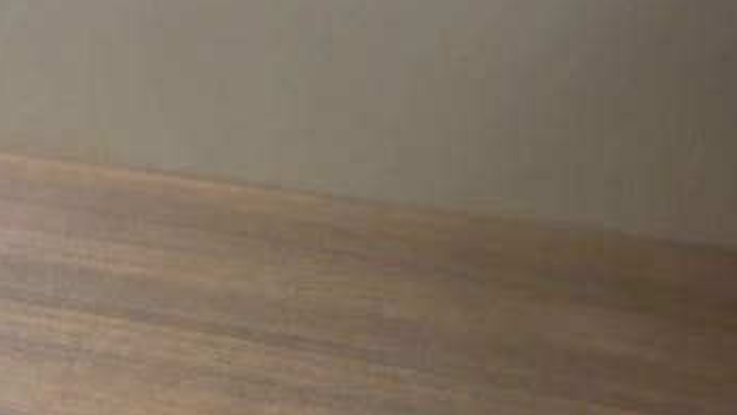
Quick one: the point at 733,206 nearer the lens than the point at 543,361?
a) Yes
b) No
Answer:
b)
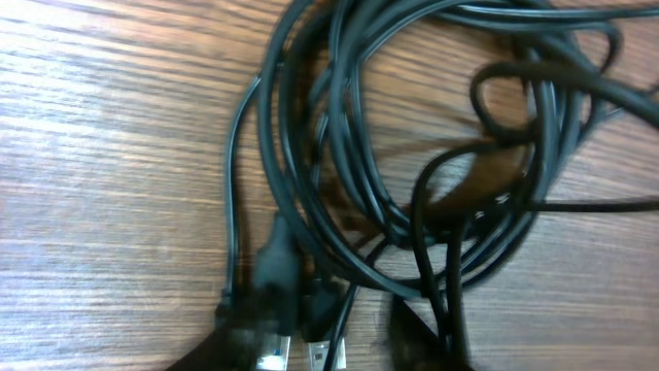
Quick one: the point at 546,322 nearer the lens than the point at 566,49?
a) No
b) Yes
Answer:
a)
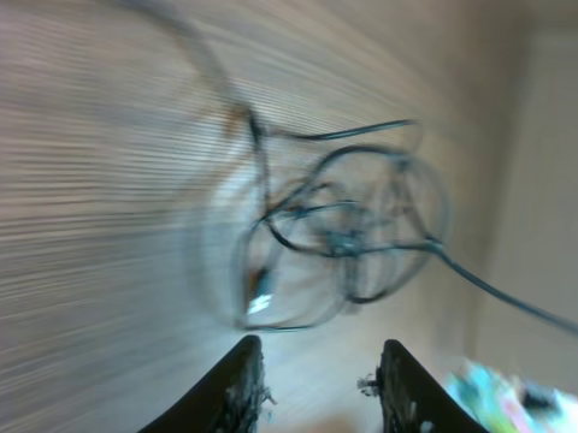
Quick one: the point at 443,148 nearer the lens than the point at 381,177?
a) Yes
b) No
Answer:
b)
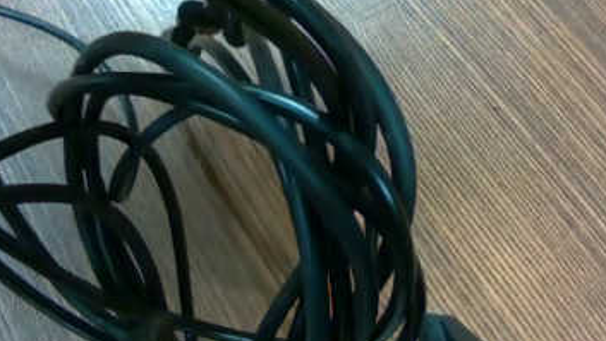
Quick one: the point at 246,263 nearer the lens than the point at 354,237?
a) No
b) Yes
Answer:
a)
